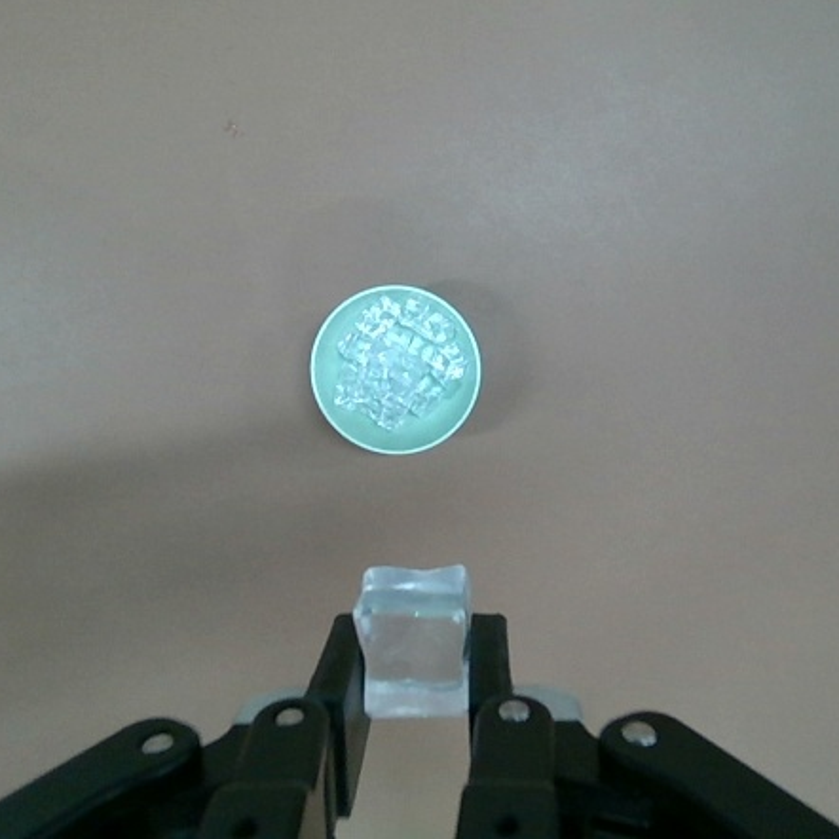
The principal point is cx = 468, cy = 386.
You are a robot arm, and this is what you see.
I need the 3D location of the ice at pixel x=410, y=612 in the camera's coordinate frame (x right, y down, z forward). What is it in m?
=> [-0.011, 0.045, 0.146]
